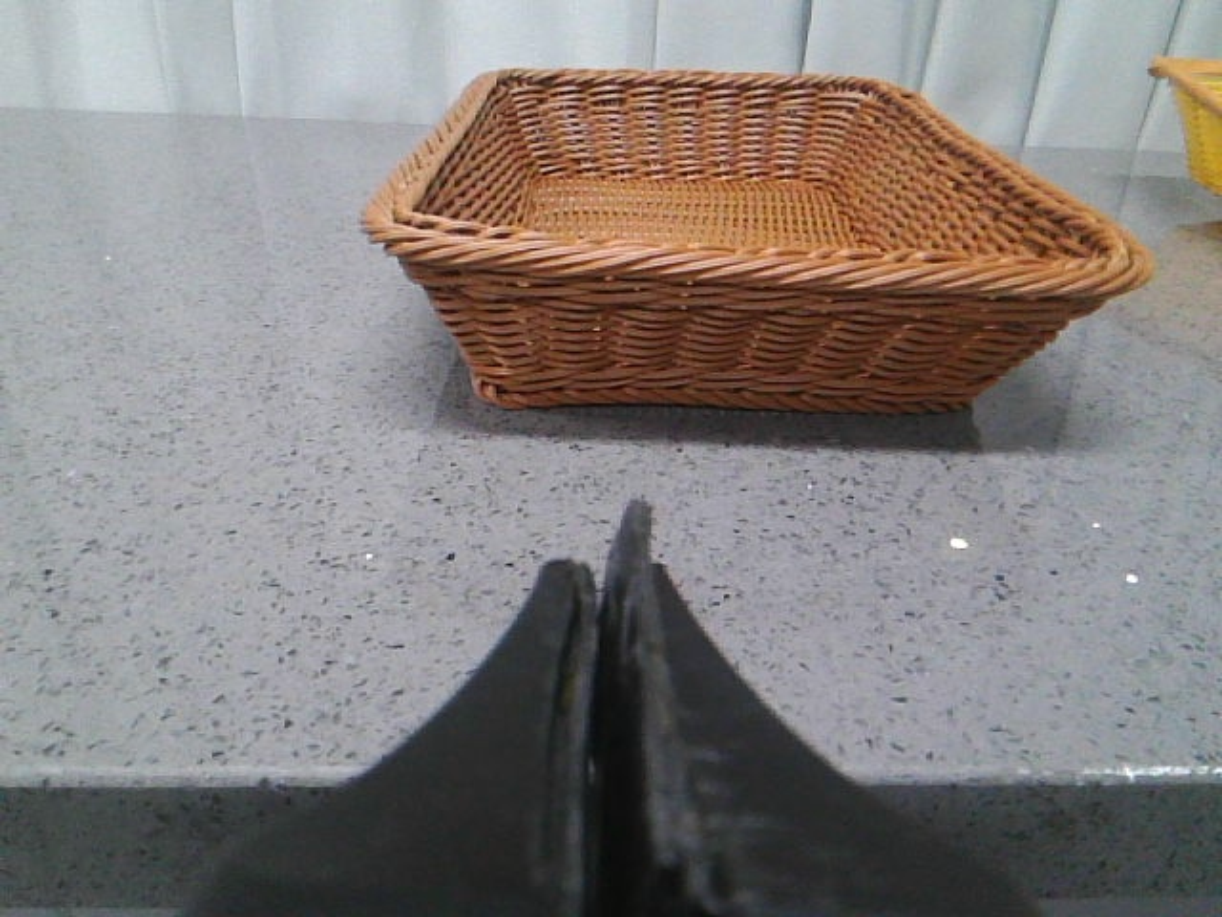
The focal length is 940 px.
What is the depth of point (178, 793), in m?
0.184
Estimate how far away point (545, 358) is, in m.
0.303
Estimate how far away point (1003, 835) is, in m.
0.196
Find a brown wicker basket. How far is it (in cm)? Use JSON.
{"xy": [745, 268], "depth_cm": 26.6}
